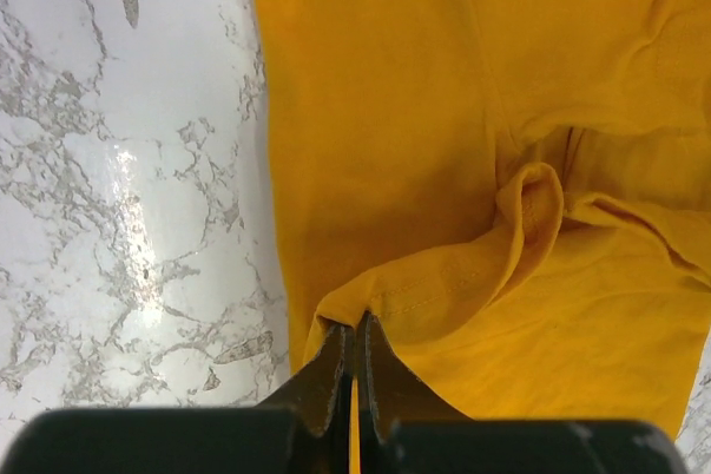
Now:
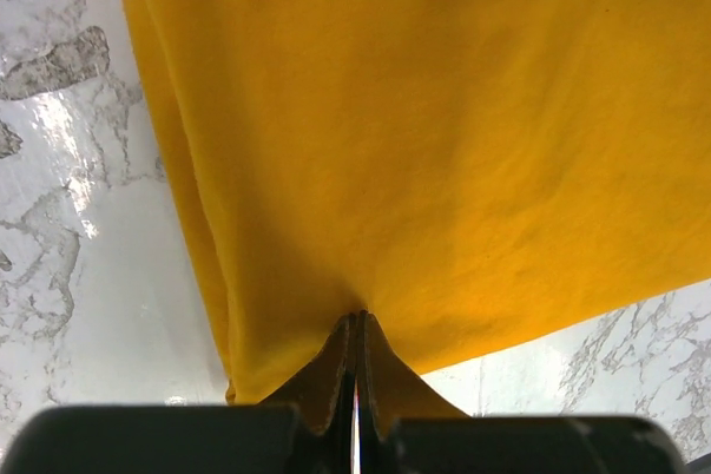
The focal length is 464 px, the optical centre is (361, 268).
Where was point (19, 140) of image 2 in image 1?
[219, 382]
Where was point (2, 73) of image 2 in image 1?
[220, 353]
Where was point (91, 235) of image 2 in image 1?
hidden
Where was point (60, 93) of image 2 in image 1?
[244, 360]
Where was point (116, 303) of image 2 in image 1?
hidden
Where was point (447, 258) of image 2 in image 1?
hidden
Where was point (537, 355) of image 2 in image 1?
out of view
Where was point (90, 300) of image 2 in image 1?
hidden
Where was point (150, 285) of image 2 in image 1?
hidden
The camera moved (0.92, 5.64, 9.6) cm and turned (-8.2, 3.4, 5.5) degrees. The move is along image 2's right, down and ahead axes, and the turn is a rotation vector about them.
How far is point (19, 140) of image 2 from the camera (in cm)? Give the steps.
Match in image 1: (219, 382)
Lens distortion: small
With the camera's turn undone = (219, 382) rotated by (8.2, -3.4, -5.5) degrees = (201, 329)
Parallax in y = 329 - 140 = 189 px
Pixels from centre = 329 - 268 = 61 px
Depth = (focal length * move down - pixels from centre * move ahead) / parallax = (464 * 5.64 - 61 * 9.6) / 189 = (2616.96 - 585.6) / 189 = 2031.36 / 189 = 10.7 cm
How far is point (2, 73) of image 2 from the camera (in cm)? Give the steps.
Match in image 1: (220, 353)
Lens distortion: small
With the camera's turn undone = (220, 353) rotated by (8.2, -3.4, -5.5) degrees = (198, 301)
Parallax in y = 301 - 73 = 228 px
Pixels from centre = 301 - 268 = 33 px
Depth = (focal length * move down - pixels from centre * move ahead) / parallax = (464 * 5.64 - 33 * 9.6) / 228 = (2616.96 - 316.8) / 228 = 2300.16 / 228 = 10.1 cm
